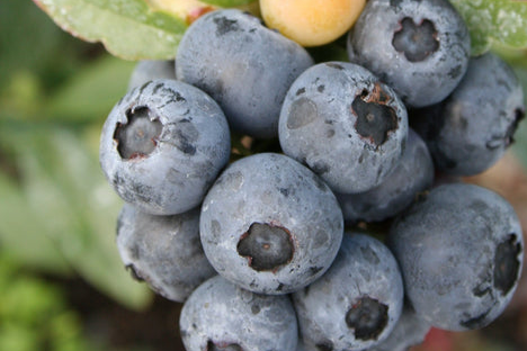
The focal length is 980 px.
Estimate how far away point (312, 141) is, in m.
0.10
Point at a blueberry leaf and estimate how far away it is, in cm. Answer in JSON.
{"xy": [101, 10], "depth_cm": 11.6}
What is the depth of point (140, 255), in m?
0.10
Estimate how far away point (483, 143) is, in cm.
11.1
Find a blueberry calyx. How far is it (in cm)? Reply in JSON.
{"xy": [374, 115], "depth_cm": 10.0}
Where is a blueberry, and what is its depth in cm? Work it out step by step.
Pixel: (458, 255)
Edge pixels: (457, 183), (461, 330)
Size in pixels = √((461 − 457)² + (330 − 183)²) = 147 px
True size ≈ 1.6 cm
Distance = focal length × true size ÷ size in pixels = 980 × 1.6 ÷ 147 = 10.7 cm
